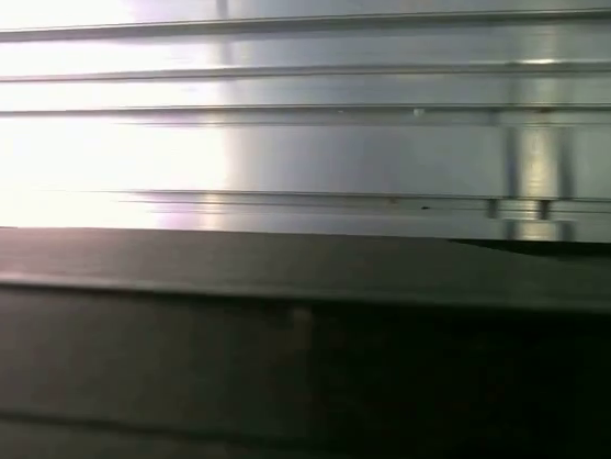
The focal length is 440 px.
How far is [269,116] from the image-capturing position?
0.167 m

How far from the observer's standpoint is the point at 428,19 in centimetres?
15.6

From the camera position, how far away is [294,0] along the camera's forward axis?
0.519 feet

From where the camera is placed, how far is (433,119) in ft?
0.531

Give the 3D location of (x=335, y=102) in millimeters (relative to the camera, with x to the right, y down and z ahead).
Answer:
(11, -47, 163)

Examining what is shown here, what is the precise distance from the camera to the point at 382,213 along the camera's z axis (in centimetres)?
16.7

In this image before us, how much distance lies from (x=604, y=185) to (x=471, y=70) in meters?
0.066

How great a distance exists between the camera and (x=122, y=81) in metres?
0.170

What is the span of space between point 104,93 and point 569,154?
17.9cm

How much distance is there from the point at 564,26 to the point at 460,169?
61 millimetres

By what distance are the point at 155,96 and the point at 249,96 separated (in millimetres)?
37

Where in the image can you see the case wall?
[313,292]

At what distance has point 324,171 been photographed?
16.7 centimetres

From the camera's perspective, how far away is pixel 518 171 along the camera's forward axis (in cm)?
16.1

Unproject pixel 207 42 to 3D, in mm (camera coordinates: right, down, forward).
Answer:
(-37, -71, 164)

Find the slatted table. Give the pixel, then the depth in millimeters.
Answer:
[313,140], 166 millimeters
